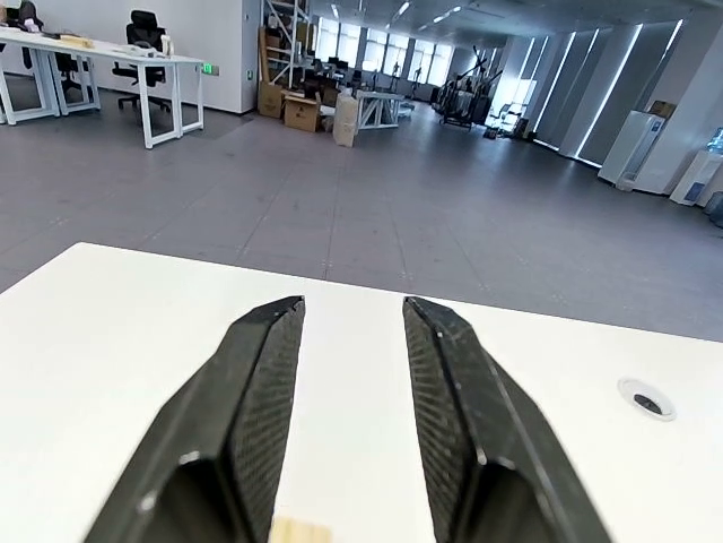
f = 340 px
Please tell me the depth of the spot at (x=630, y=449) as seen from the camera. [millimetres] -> 321 mm
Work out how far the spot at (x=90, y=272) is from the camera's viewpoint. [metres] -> 0.391 m
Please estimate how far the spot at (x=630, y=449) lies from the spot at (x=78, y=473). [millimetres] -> 451 mm
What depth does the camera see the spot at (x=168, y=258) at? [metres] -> 0.441 m
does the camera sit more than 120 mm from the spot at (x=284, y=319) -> Nope
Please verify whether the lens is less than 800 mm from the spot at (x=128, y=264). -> Yep
